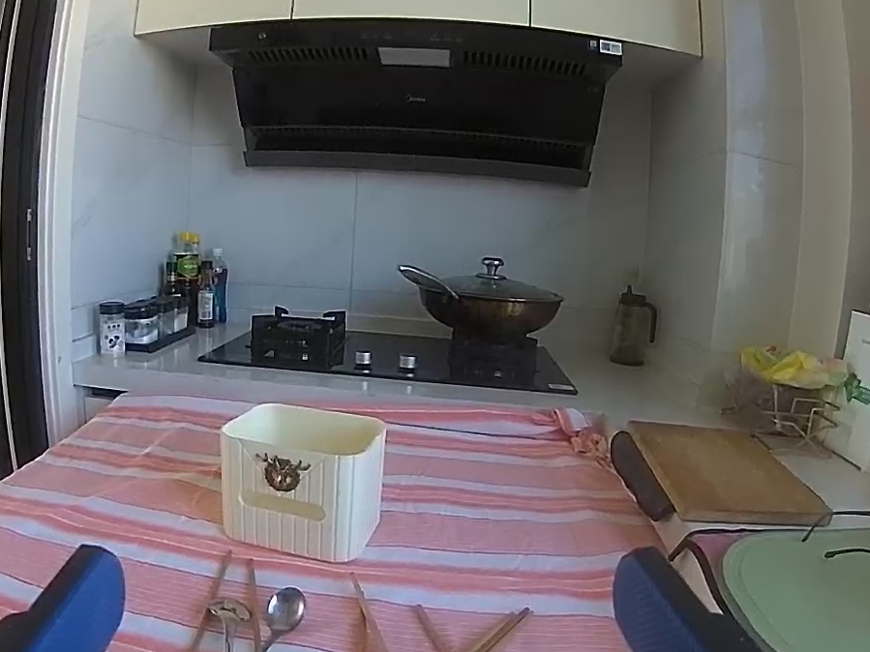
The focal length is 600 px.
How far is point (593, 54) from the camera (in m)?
1.025
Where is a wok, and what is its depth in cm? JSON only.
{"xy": [492, 308], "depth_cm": 114.4}
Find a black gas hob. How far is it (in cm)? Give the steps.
Location: (287, 342)
Endpoints: (245, 335), (555, 362)
Size in pixels = sqrt((555 - 245)**2 + (362 - 335)**2) = 311 px
Physical size ~ 69.4 cm
Distance from the camera = focal length * physical size / size in pixels = 600 * 69.4 / 311 = 133.9 cm
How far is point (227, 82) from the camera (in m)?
1.497
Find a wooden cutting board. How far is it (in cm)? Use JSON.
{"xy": [717, 473], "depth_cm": 66.2}
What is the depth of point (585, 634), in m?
0.484
